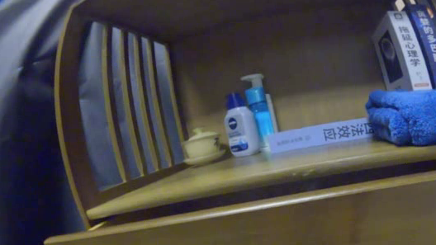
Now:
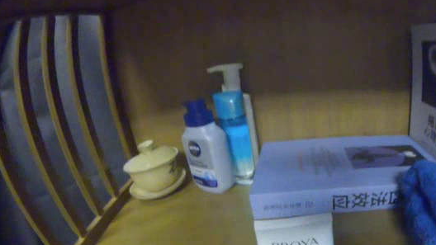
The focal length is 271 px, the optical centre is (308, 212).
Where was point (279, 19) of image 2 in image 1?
[283, 46]
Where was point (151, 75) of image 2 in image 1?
[202, 88]
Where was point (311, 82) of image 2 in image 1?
[311, 85]
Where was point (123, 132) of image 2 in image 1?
[181, 127]
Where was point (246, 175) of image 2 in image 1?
[270, 143]
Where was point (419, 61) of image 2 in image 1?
[380, 57]
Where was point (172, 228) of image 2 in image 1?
[213, 165]
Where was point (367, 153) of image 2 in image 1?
hidden
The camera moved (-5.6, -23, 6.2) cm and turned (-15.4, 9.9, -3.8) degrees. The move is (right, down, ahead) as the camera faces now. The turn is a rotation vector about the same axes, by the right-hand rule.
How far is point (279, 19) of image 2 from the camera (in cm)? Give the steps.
Match in image 1: (283, 46)
Lens distortion: too large to triangulate
Estimated depth: about 29.5 cm
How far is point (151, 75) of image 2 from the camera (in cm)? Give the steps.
Match in image 1: (202, 88)
Lens distortion: too large to triangulate
Estimated depth: about 32.0 cm
